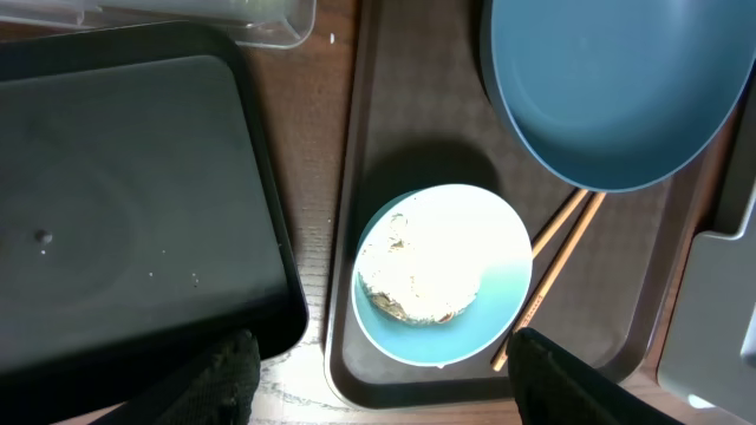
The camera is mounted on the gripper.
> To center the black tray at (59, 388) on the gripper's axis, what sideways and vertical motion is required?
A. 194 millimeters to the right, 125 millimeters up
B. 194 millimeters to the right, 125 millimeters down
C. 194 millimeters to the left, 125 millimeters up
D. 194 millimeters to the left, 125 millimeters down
D. 194 millimeters to the left, 125 millimeters down
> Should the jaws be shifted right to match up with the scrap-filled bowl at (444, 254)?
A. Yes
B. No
A. Yes
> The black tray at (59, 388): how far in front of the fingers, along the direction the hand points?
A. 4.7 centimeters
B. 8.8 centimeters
B. 8.8 centimeters
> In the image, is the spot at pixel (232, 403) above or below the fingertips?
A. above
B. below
B. below
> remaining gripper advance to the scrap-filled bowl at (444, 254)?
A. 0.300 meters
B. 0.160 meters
B. 0.160 meters
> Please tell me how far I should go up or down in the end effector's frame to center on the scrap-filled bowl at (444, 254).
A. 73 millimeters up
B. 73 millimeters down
B. 73 millimeters down
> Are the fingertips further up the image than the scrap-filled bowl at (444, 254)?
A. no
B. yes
A. no
